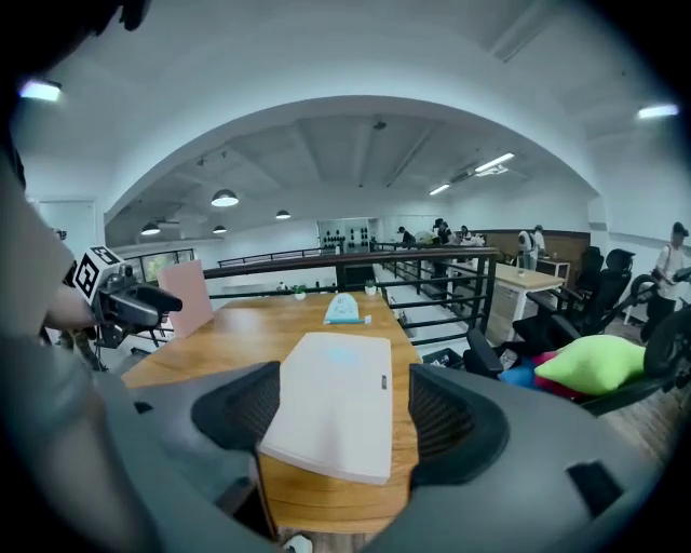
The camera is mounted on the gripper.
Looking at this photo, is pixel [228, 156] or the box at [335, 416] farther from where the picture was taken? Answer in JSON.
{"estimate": "pixel [228, 156]"}
